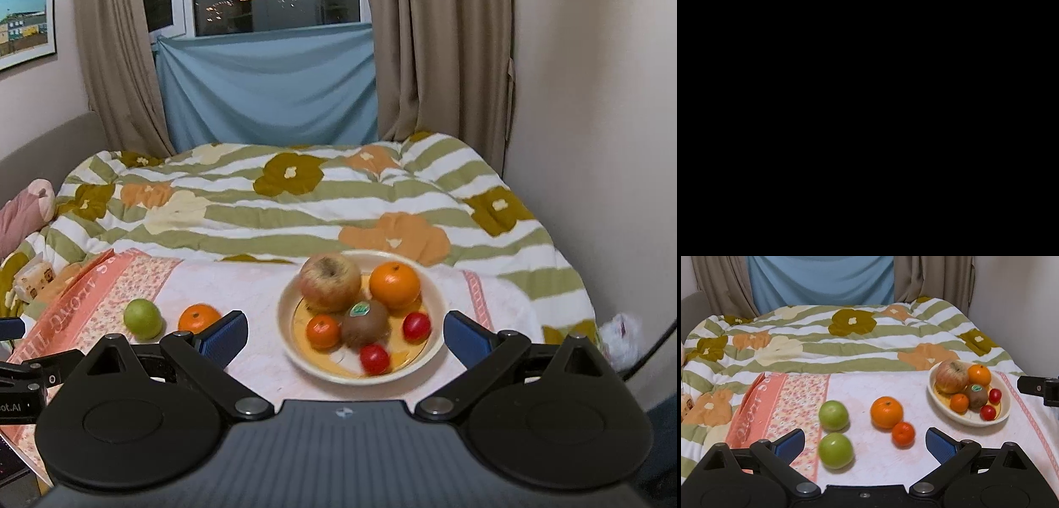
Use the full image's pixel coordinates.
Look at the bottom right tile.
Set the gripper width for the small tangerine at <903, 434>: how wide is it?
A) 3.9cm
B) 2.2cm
A

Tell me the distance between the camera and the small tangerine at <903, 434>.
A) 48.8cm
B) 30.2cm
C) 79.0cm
B

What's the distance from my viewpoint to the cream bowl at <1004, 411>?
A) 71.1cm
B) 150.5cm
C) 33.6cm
C

